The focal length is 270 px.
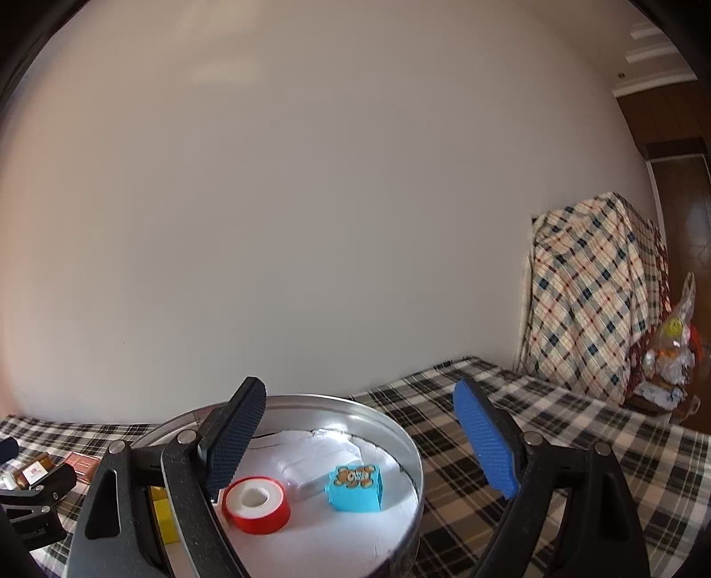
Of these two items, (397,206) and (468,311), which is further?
(468,311)

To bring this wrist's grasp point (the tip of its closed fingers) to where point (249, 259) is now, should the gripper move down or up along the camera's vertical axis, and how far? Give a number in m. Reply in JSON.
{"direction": "up", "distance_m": 0.103}

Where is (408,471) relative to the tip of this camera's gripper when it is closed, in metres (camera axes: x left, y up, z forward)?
(-0.042, -0.106, 0.074)

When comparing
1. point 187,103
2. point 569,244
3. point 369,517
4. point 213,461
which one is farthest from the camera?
point 569,244

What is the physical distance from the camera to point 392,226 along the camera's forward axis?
42.8 centimetres

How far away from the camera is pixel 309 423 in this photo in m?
0.289

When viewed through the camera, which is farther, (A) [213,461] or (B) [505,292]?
(B) [505,292]

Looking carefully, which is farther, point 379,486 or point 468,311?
point 468,311

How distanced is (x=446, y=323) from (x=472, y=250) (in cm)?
15.2

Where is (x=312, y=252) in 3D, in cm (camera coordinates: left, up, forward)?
(6.7, 7.9, 39.1)

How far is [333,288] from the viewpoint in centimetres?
40.9

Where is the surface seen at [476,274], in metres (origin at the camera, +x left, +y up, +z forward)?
(-0.234, 0.063, 0.504)

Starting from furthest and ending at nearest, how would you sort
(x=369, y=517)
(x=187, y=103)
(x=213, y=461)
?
(x=187, y=103)
(x=369, y=517)
(x=213, y=461)

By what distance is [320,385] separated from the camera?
418mm

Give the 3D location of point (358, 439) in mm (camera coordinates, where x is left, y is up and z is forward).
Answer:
(-1, -137, 258)

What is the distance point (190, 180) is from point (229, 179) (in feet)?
0.211

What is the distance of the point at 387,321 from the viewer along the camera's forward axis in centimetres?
44.6

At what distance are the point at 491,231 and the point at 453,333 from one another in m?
0.229

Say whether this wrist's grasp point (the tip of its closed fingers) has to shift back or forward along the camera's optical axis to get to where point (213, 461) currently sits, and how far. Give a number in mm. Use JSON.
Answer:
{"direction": "back", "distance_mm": 69}

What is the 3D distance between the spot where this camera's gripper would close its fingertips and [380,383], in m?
0.340

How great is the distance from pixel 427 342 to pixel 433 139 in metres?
0.383

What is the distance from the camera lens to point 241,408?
0.083 meters

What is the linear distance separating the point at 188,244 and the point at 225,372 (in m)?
0.197

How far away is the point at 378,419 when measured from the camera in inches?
9.37

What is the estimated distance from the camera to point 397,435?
0.215 metres

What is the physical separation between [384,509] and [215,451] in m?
0.173

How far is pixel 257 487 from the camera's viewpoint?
18.0 centimetres
